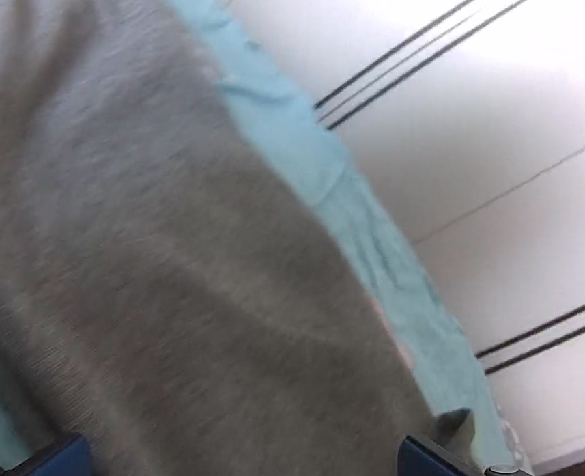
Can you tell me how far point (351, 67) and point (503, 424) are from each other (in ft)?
3.09

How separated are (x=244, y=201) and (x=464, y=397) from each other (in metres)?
0.35

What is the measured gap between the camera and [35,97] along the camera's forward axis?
22.1cm

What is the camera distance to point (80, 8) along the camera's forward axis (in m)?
0.25

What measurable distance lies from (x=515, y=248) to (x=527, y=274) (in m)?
0.08

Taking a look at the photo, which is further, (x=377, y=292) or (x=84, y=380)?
(x=377, y=292)

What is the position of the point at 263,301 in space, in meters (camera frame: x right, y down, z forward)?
(-0.016, 0.036, 0.291)

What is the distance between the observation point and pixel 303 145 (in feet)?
1.69

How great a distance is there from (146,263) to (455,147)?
1.13 metres

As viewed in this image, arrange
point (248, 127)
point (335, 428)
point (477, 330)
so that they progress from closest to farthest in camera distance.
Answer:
point (335, 428), point (248, 127), point (477, 330)

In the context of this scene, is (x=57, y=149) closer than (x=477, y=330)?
Yes

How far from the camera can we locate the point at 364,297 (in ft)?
1.17

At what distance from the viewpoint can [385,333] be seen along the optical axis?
360 mm

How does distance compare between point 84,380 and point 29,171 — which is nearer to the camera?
point 84,380

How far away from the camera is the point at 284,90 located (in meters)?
0.57

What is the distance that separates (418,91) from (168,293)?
3.661ft

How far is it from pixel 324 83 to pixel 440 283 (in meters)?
0.61

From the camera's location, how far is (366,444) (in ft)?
1.01

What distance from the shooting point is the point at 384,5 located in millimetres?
1161

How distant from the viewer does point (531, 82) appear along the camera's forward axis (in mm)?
1106

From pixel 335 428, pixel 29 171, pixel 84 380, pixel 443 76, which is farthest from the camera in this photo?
pixel 443 76

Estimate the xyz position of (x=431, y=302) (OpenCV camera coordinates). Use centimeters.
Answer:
(16.4, 7.1, 58.0)

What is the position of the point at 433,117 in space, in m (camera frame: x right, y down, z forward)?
(0.353, -0.308, 1.224)
